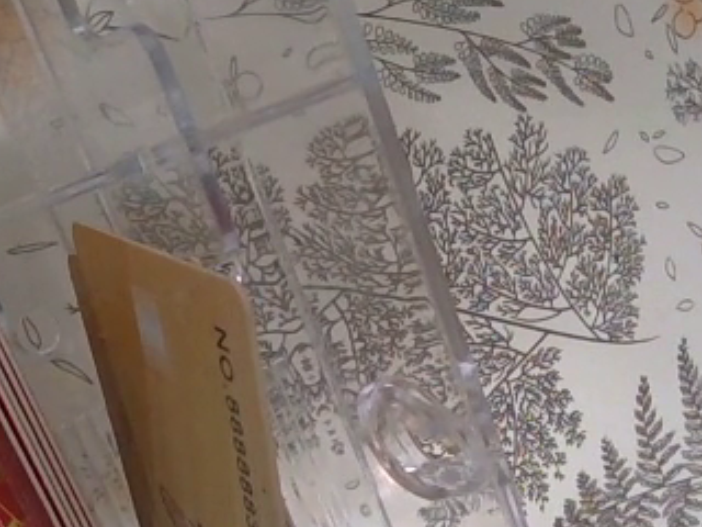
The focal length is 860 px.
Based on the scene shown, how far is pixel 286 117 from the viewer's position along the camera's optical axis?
0.650 feet

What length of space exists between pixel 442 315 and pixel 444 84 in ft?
0.185

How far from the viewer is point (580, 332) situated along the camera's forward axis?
0.782 feet

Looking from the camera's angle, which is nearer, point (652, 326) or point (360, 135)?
point (360, 135)

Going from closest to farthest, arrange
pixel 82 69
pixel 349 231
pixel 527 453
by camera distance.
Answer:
pixel 82 69 → pixel 349 231 → pixel 527 453

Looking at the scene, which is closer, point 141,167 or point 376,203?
point 141,167

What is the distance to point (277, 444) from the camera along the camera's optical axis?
0.199 metres

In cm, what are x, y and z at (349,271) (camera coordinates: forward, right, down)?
(20.6, 0.0, 0.2)

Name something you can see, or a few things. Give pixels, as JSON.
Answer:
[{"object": "clear tray", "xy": [424, 451]}, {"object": "tan card", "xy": [196, 420]}]

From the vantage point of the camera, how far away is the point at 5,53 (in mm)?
171

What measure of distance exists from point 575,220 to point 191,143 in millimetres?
107

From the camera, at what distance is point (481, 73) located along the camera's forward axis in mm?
222

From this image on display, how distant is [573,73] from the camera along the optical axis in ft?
0.769

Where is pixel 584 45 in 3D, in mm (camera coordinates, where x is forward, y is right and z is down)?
(235, 61, -57)

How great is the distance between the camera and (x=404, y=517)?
21.5cm

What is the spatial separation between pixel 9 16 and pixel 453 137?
0.106 meters

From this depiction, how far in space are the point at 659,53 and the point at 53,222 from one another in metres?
0.169

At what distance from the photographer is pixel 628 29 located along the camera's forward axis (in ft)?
0.794
